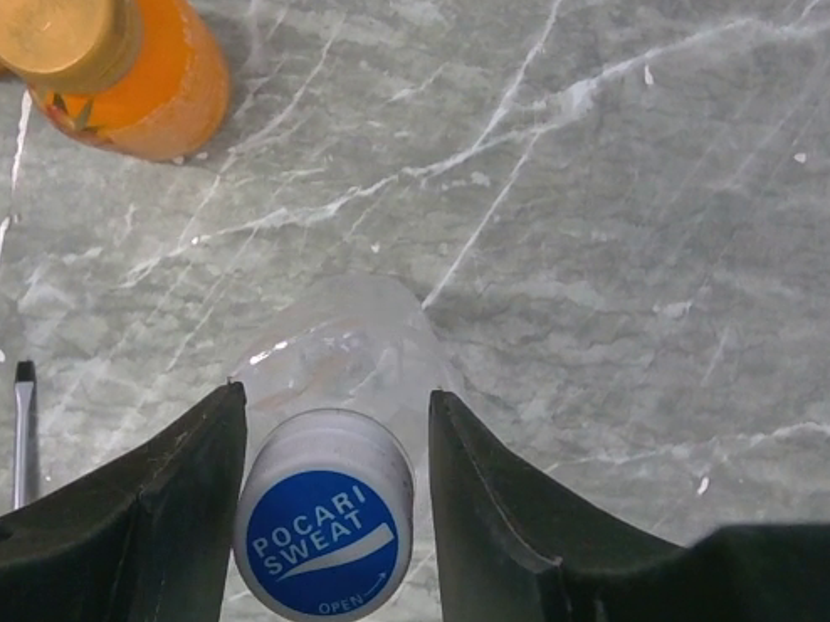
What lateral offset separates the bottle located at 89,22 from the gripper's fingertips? Estimate: 0.069m left.
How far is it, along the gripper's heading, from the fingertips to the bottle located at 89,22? Still 0.106m.
